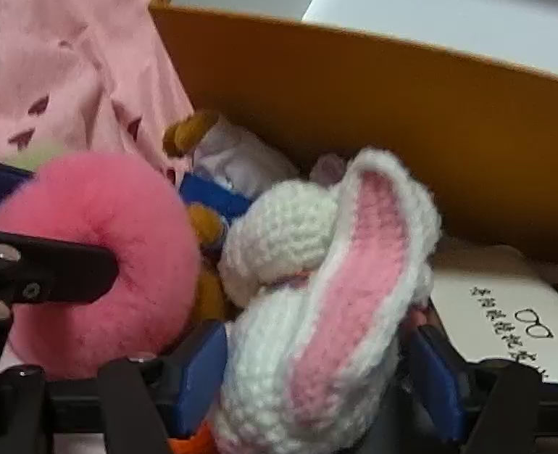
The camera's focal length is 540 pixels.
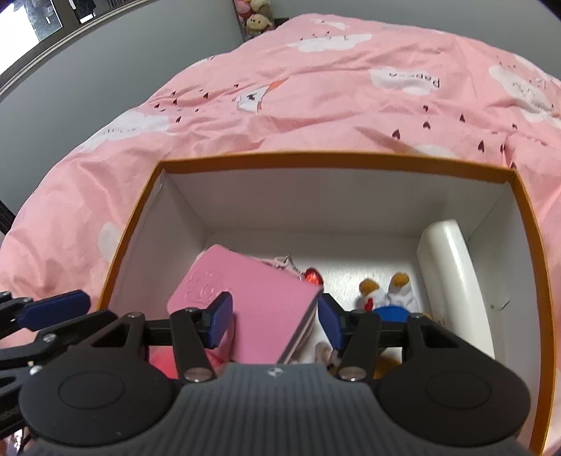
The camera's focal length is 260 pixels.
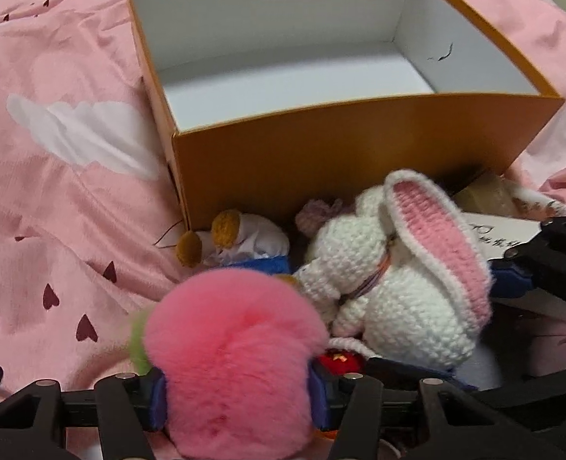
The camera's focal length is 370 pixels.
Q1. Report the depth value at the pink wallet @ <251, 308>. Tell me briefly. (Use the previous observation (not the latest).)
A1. 0.164 meters, roughly.

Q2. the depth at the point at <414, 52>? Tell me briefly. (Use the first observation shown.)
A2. About 0.156 meters from the camera.

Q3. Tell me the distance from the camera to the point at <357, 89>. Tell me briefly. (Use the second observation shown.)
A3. It's 0.404 meters away.

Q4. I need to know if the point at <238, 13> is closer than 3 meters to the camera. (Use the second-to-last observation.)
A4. yes

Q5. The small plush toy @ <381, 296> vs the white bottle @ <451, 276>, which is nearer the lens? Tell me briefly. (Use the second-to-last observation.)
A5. The white bottle is nearer the lens.

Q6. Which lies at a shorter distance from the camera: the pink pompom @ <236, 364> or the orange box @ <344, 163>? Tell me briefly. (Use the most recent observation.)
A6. The pink pompom is closer to the camera.

